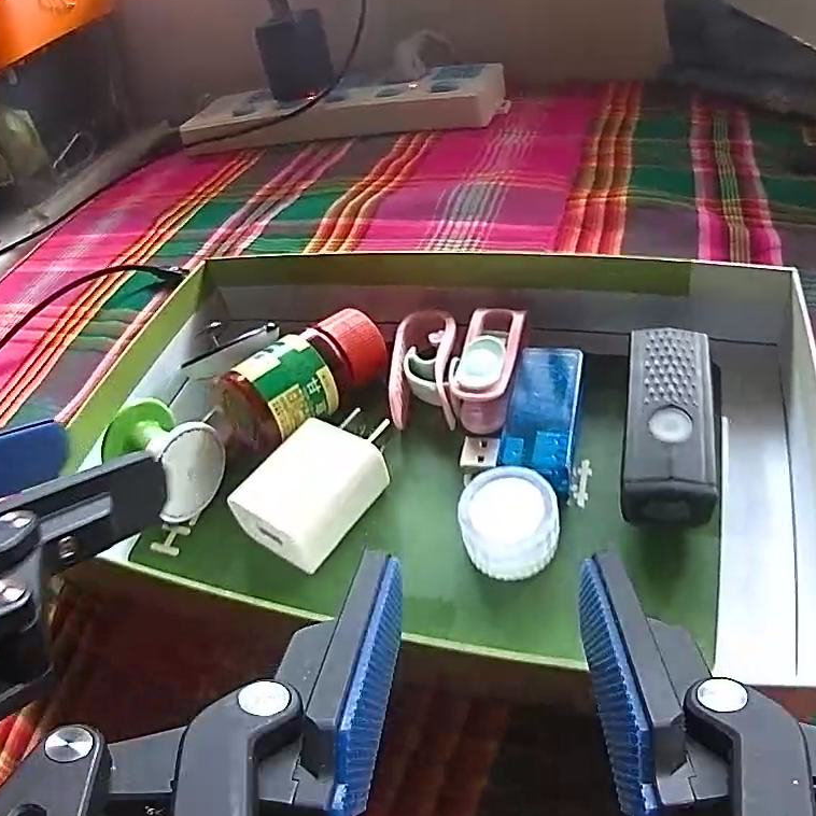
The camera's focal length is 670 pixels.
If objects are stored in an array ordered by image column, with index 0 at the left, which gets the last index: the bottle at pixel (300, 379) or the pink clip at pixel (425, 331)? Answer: The pink clip
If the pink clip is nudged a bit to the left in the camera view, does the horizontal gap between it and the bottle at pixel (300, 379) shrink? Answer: Yes
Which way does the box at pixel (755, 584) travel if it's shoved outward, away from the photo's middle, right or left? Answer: Right
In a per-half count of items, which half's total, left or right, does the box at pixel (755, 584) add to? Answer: Right
